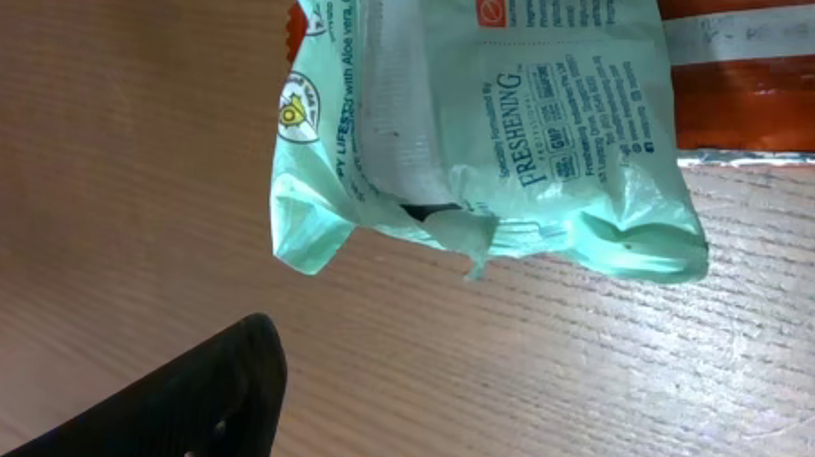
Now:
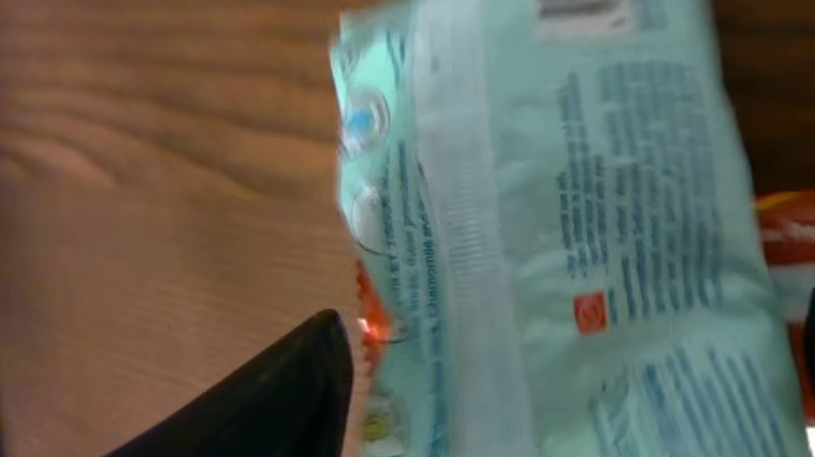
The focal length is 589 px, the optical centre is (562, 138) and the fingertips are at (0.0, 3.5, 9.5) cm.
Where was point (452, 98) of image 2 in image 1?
out of view
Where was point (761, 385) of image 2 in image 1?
[636, 84]
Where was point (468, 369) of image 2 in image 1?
[375, 47]
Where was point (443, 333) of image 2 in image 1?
[354, 15]
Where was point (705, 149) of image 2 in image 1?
out of view
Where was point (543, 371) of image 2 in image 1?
[443, 50]
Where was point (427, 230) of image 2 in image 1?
out of view
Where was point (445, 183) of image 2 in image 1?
out of view
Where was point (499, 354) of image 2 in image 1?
[404, 35]
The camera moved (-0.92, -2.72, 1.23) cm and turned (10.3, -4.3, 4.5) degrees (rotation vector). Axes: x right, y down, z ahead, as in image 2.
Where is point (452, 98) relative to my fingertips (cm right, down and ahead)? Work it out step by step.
Match in image 1: out of view, so can't triangulate
Depth by eye ≈ 9.1 cm
Right of the camera = (x - centre x) * depth / focal length = (452 - 562) * 9.1 / 589 = -1.7 cm
Down from the camera = (y - centre y) * depth / focal length = (98 - 138) * 9.1 / 589 = -0.6 cm
From the fingertips = (right, down, depth) - fingertips = (-1.7, -0.6, 9.1) - (0.0, 3.5, 9.5) = (-1.7, -4.1, -0.4) cm
Between the fingers? no
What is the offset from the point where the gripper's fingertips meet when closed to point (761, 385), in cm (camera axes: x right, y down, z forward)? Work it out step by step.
Match in image 1: (636, 84)
Lens distortion: small
Without the rotation = (636, 84) rotated by (-10.3, 4.3, -4.5) degrees = (681, 183)
Parallax in y = 183 - 385 = -202 px
Pixels from centre = 183 - 138 = 45 px
Depth = (focal length * move down - pixels from centre * move ahead) / parallax = (589 * (-2.72) - 45 * 1.23) / (-202) = (-1602.08 - 55.35) / (-202) = -1657.43 / (-202) = 8.2 cm
Right of the camera = (x - centre x) * depth / focal length = (761 - 562) * 8.2 / 589 = 2.8 cm
Down from the camera = (y - centre y) * depth / focal length = (385 - 138) * 8.2 / 589 = 3.4 cm
From the fingertips = (right, down, depth) - fingertips = (2.8, 3.4, 8.2) - (0.0, 3.5, 9.5) = (2.8, -0.1, -1.3) cm
Between the fingers? maybe
